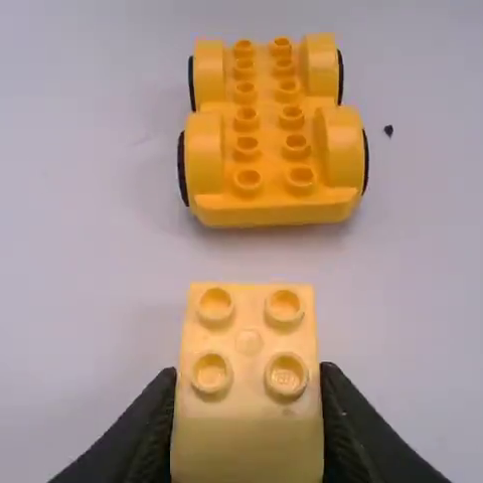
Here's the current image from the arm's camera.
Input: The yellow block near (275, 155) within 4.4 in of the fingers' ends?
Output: yes
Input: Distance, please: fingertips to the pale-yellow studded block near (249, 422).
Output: around 0.5 in
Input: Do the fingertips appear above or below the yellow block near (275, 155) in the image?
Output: below
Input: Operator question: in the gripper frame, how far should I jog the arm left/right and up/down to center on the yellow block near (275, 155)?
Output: right 0.4 in, up 1.6 in
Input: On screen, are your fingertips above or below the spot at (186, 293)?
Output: below
